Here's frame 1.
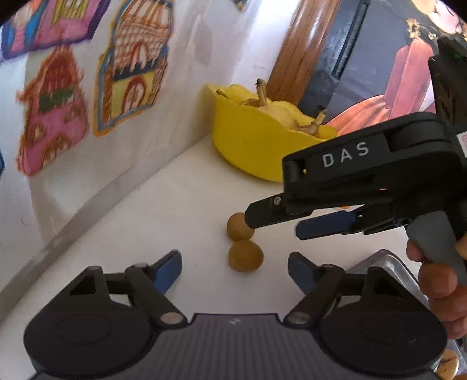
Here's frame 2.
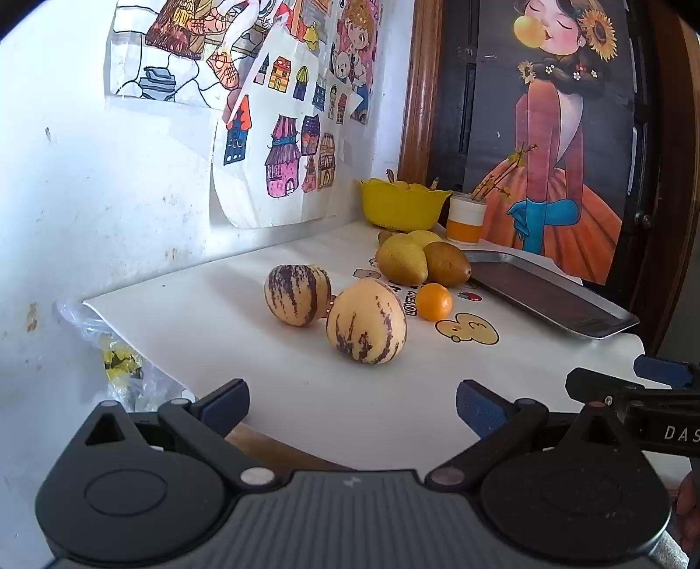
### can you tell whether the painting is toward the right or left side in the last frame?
right

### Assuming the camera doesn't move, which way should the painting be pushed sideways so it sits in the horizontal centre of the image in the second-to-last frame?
right

